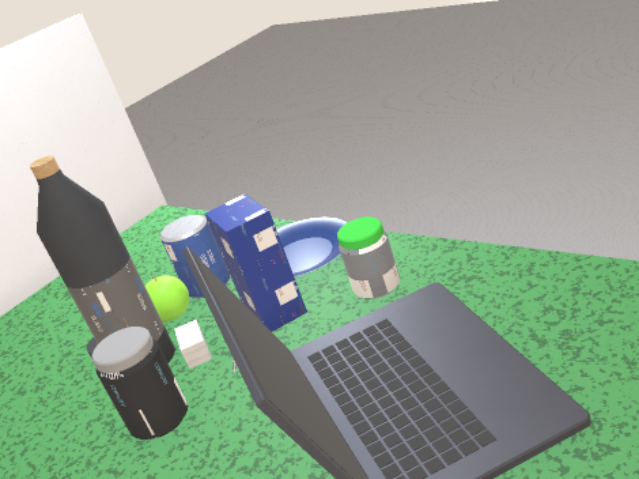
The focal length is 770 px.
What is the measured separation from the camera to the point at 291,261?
1194 millimetres

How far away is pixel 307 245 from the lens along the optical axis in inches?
48.22

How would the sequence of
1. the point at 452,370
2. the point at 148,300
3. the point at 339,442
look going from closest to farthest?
the point at 339,442, the point at 452,370, the point at 148,300

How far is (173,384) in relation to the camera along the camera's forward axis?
92.3cm

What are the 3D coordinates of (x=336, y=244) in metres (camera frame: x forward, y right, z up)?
(1.192, 0.026, -0.007)

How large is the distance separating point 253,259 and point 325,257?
0.196m

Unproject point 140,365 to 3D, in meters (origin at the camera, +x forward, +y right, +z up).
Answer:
(0.881, -0.202, -0.142)

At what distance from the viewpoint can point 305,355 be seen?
3.140 ft

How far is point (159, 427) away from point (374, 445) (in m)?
0.275

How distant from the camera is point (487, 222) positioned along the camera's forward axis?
9.594 feet

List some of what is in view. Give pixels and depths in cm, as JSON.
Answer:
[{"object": "laptop", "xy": [400, 398], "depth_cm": 83.5}, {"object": "jar", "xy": [367, 257], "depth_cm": 100.5}, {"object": "block", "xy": [192, 344], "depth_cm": 102.0}]

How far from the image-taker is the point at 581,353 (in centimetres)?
82.8

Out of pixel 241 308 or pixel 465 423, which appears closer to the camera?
pixel 465 423

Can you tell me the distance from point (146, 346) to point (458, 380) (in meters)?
0.354

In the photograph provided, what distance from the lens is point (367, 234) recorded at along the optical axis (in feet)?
3.282

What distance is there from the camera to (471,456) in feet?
2.407

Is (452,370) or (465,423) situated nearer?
(465,423)

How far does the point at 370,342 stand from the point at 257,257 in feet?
0.608
